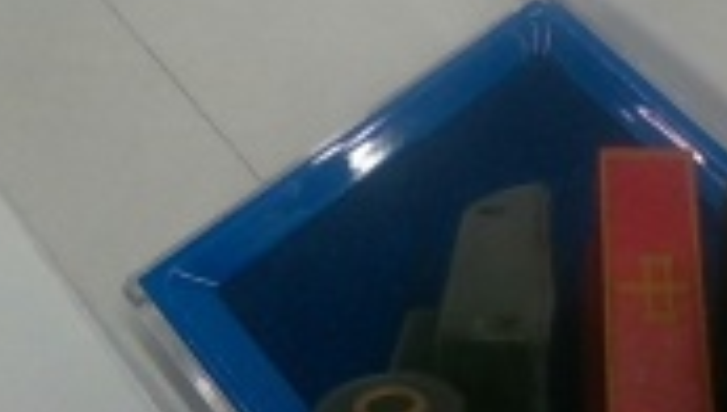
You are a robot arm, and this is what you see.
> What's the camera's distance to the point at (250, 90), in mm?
177 millimetres
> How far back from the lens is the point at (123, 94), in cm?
18.1 centimetres
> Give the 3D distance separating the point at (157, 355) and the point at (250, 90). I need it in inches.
2.1 inches
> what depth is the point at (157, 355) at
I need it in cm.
15.4 centimetres
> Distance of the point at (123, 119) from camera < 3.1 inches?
no
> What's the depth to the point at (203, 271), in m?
0.143 metres
